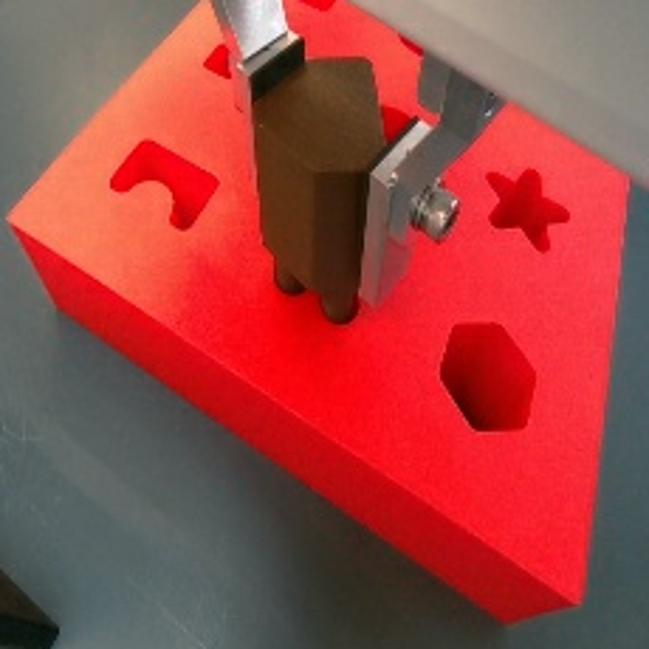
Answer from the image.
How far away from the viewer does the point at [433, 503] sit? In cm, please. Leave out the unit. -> 13.9
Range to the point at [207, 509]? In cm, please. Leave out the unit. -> 17.8
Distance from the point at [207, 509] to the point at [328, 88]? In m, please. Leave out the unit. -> 0.129
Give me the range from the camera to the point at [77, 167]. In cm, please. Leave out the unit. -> 18.0
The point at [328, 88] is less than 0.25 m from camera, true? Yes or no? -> Yes
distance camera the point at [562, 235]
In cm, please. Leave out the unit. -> 19.0
